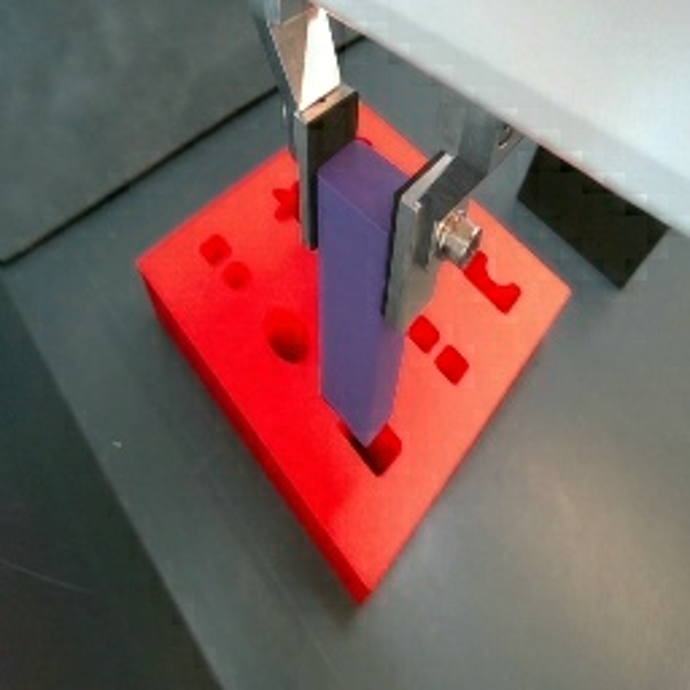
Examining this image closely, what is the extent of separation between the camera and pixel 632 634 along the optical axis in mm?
270

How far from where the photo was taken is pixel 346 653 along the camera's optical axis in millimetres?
254

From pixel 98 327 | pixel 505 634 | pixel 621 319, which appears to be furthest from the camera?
pixel 621 319

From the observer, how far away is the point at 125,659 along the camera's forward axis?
0.192m

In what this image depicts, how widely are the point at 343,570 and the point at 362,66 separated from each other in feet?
1.415

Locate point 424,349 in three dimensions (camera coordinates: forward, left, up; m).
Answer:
(0.313, -0.065, -0.001)

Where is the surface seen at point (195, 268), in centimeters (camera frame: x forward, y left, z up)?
(30.0, 10.1, 4.3)

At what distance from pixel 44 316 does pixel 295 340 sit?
8.04 inches

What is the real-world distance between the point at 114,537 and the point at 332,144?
0.717ft

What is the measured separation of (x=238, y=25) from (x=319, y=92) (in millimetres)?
368

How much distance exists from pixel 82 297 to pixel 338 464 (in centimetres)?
24.2

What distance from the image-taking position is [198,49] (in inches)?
16.08

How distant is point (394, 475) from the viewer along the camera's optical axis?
0.250m

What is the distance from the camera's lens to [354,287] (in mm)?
144

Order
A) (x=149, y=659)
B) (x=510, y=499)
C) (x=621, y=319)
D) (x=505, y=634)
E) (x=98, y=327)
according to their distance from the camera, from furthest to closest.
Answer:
(x=621, y=319)
(x=98, y=327)
(x=510, y=499)
(x=505, y=634)
(x=149, y=659)

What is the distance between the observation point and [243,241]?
313mm

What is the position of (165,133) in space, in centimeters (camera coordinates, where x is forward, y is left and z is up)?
(40.1, 16.4, 15.4)

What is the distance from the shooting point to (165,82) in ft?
1.298

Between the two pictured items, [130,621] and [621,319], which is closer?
[130,621]

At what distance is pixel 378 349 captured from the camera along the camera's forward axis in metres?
0.153

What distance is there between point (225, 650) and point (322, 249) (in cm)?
20.1

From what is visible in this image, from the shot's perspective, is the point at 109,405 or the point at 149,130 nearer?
the point at 109,405

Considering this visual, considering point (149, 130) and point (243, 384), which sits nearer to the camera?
point (243, 384)
